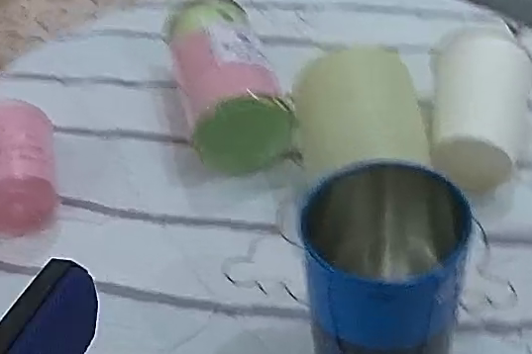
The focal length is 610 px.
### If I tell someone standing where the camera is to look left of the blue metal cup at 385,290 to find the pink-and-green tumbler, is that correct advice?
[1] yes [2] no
1

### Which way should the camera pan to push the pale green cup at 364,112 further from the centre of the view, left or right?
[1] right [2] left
2

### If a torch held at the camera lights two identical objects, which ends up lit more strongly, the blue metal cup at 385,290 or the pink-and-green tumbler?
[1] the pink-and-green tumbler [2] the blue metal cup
2

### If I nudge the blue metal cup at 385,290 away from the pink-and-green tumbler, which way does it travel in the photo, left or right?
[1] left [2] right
2

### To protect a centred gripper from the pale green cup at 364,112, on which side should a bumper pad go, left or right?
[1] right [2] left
1

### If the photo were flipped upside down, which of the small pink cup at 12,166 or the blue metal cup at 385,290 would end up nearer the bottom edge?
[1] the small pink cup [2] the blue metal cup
1

